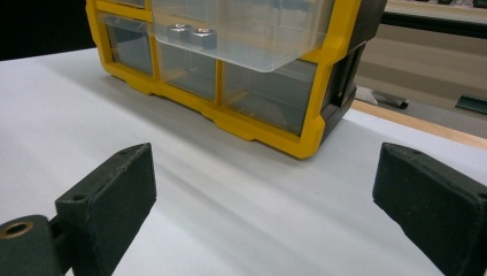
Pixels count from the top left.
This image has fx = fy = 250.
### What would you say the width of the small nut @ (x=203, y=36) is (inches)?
0.5 inches.

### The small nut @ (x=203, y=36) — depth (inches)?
7.1 inches.

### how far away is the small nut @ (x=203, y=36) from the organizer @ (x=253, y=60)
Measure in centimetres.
4.5 centimetres.

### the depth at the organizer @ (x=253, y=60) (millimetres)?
163 millimetres.

